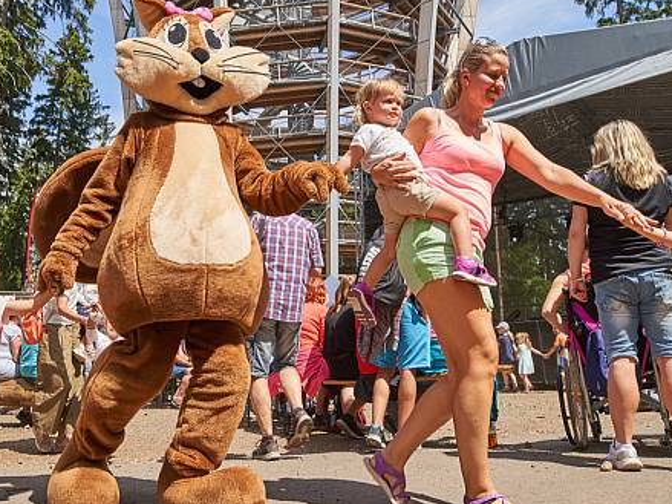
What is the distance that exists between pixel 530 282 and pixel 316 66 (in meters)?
12.2

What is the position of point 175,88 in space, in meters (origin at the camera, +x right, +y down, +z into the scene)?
(-0.70, -0.72, 2.99)

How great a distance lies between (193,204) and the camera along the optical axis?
2.78 m

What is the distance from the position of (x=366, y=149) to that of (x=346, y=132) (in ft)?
73.5

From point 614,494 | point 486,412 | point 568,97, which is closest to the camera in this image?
point 486,412

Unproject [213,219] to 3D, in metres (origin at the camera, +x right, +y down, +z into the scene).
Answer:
(-0.49, -0.13, 2.78)

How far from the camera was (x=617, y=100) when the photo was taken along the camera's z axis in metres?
12.3

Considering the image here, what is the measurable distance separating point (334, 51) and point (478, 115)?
874 inches

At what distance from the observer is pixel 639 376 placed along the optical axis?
5523 millimetres

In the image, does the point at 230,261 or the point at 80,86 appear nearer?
the point at 230,261

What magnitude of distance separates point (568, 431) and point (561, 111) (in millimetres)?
8424

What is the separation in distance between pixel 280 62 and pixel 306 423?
72.4ft

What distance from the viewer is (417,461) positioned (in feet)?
14.0

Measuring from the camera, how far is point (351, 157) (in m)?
2.89

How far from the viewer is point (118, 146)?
299 cm

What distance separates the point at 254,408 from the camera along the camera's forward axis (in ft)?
16.0

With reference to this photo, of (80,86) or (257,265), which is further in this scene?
(80,86)

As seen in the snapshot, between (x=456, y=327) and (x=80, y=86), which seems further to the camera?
(x=80, y=86)

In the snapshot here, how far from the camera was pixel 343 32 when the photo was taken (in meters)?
25.9

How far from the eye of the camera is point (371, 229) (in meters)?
16.2

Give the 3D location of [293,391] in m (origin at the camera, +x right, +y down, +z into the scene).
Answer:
(-0.32, 1.01, 5.16)

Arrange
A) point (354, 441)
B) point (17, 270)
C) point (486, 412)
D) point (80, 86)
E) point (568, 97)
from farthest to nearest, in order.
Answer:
point (17, 270), point (80, 86), point (568, 97), point (354, 441), point (486, 412)

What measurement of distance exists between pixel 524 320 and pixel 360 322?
1259 cm
